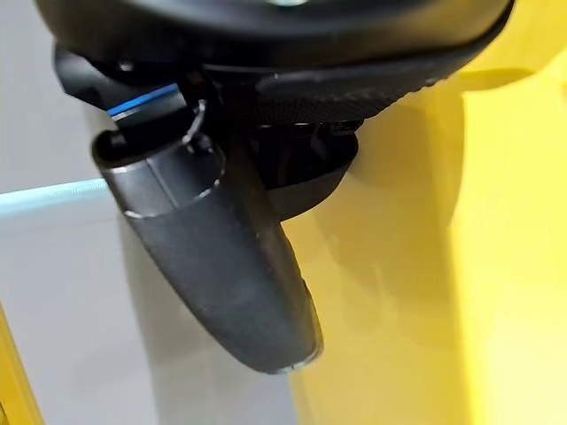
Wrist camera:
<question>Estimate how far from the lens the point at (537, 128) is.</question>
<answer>around 3.5 inches</answer>
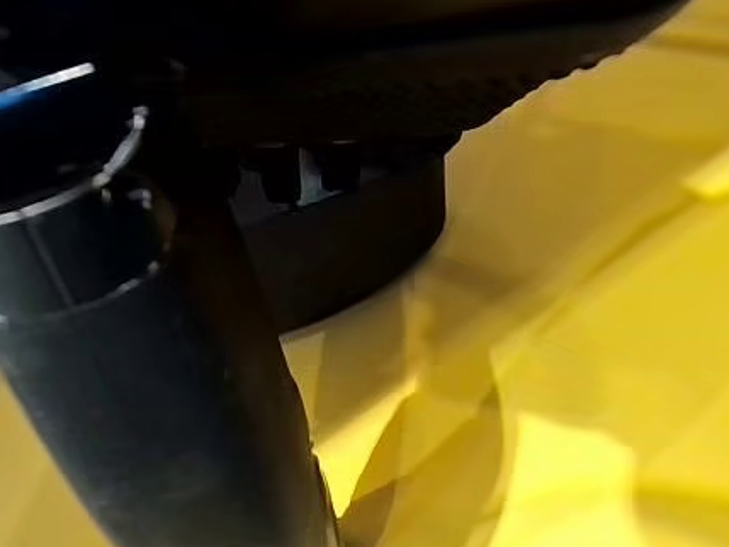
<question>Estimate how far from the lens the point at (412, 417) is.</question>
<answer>around 5.1 inches</answer>
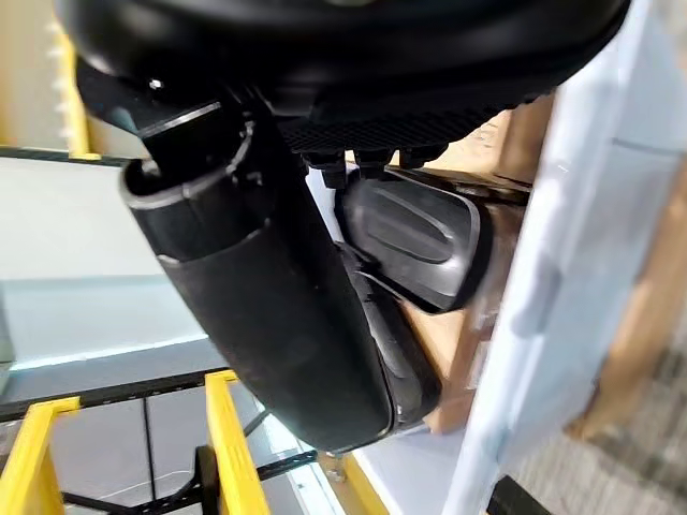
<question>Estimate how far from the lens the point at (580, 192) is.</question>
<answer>around 7.8 inches</answer>
